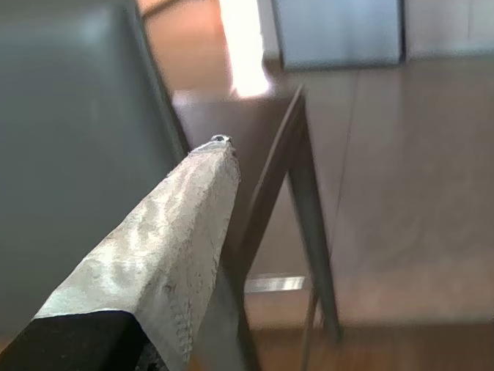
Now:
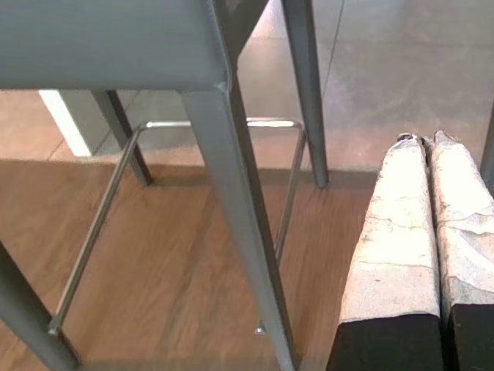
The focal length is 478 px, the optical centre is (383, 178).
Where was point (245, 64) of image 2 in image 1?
hidden
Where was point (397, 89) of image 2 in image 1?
[406, 227]
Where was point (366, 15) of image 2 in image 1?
[371, 150]
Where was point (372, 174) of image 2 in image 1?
[386, 324]
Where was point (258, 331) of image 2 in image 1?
out of view
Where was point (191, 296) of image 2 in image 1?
out of view
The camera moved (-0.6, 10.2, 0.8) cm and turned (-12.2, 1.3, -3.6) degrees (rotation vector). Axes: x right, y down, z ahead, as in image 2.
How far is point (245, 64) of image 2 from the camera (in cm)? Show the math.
Same point in image 1: hidden, so can't triangulate
Depth by eye: about 139.2 cm
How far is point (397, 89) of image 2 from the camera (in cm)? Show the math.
Same point in image 1: (406, 227)
Lens distortion: small
Corrected for the turn = (406, 227) rotated by (12.2, -1.3, 3.6) degrees = (395, 126)
Shift in y = 126 - 89 = 37 px
Pixels from centre = 126 - 178 = -52 px
Depth = (focal length * move down - pixels from centre * move ahead) / shift = (478 * 10.2 - (-52) * 0.8) / 37 = (4875.6 - (-41.6)) / 37 = 4917.2 / 37 = 132.9 cm
